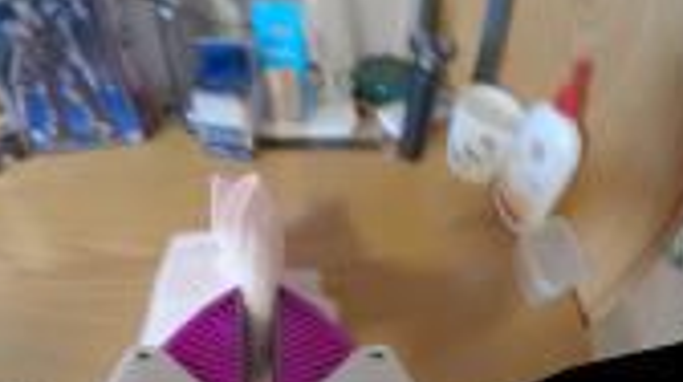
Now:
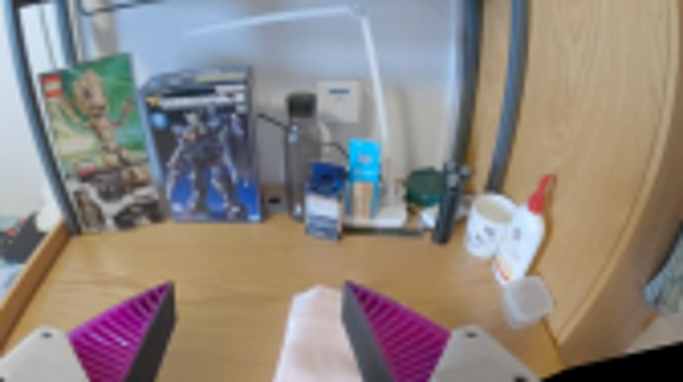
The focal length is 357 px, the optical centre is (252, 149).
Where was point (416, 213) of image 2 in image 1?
[371, 115]
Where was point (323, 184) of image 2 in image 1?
[213, 76]
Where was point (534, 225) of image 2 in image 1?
[565, 137]
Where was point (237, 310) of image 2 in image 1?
[101, 284]
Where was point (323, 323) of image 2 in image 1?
hidden
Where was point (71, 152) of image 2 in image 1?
out of view
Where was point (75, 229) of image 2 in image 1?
out of view
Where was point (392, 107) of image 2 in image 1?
out of view
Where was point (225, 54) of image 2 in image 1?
out of view
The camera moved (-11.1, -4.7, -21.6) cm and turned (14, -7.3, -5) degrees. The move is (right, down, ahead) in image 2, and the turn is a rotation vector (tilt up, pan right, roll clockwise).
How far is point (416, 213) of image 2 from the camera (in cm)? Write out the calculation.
Match in image 1: (371, 115)
Lens distortion: too large to triangulate
Depth: about 68.1 cm
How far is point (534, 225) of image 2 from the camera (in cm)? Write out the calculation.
Match in image 1: (565, 137)
Lens distortion: too large to triangulate
Depth: about 39.9 cm
